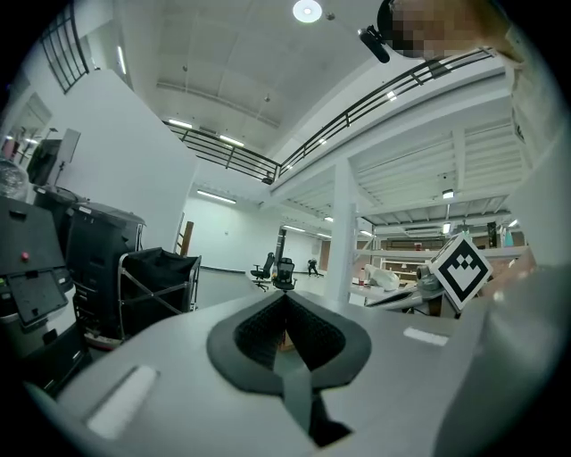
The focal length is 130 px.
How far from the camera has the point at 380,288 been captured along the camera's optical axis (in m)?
1.178

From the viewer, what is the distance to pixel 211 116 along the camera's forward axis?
4.269 m

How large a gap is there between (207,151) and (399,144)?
4.137 metres

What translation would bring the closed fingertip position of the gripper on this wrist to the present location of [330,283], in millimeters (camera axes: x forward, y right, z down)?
(1324, 508, 600)

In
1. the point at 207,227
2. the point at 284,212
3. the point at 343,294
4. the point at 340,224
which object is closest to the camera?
the point at 343,294

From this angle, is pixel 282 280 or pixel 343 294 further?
pixel 282 280

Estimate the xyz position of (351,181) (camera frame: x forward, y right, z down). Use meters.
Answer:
(1.588, 0.842, -0.575)

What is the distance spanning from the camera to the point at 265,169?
393.4 centimetres

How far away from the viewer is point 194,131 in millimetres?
2750

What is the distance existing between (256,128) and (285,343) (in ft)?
22.052

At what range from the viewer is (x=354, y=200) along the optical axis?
1.576 m

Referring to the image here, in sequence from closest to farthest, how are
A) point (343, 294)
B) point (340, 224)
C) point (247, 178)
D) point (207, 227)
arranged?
point (343, 294), point (340, 224), point (247, 178), point (207, 227)

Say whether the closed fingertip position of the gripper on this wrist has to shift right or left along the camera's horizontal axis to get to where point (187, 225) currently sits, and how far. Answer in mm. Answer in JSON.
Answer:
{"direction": "left", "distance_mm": 2152}

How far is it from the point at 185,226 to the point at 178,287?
3.797m

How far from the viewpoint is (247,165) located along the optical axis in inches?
147.31

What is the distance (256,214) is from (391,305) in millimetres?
4851

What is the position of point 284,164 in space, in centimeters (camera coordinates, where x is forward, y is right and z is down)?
(401.1, -3.9, -193.4)

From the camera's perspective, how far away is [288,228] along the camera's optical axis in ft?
18.050

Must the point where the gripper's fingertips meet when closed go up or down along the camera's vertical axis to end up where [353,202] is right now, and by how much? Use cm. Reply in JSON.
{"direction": "up", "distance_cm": 35.4}

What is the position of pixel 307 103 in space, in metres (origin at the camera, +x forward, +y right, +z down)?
(3.264, 0.670, -3.745)

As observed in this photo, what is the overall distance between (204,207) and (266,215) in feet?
7.087

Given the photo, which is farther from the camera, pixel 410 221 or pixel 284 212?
pixel 284 212

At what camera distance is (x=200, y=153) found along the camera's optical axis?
302.8 cm

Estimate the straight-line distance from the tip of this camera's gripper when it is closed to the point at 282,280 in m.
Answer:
3.860

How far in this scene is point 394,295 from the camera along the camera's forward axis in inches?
6.29

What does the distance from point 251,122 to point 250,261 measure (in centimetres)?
554.4

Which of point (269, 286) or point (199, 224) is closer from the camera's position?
point (199, 224)
